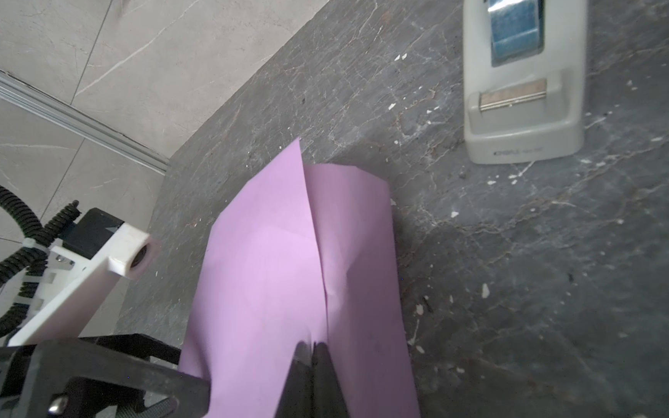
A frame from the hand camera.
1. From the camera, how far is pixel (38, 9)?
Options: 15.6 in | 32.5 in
15.6 in
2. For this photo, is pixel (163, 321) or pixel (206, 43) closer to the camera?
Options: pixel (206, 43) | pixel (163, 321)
pixel (163, 321)
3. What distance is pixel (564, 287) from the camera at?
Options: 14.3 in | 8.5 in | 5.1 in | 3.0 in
5.1 in
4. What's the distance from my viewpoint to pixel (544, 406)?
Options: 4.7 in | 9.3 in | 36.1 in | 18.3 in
4.7 in
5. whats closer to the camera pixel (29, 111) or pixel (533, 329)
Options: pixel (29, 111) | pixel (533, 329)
pixel (533, 329)
